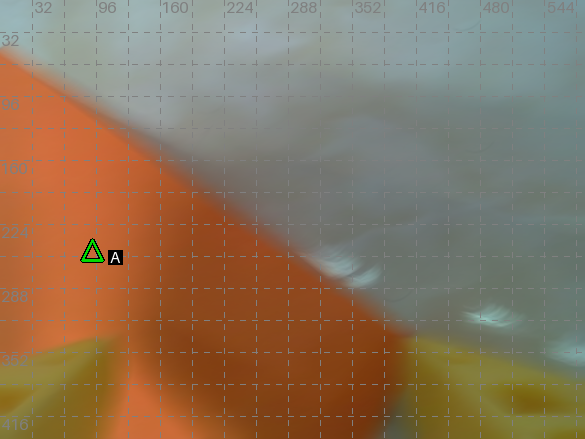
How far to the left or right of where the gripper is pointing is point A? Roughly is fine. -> Left 5 cm
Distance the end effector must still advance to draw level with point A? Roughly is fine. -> 3 cm
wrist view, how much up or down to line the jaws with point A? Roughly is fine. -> Up 1 cm
